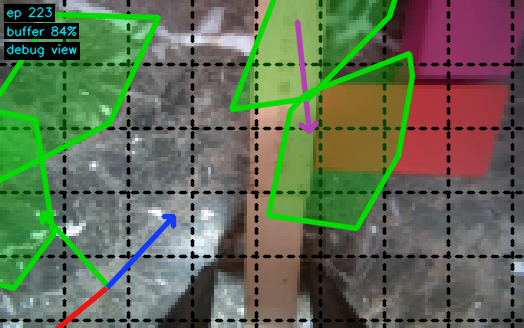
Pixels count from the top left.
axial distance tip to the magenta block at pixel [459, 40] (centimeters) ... 0.8
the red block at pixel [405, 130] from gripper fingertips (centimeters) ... 8.7
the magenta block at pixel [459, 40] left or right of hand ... right
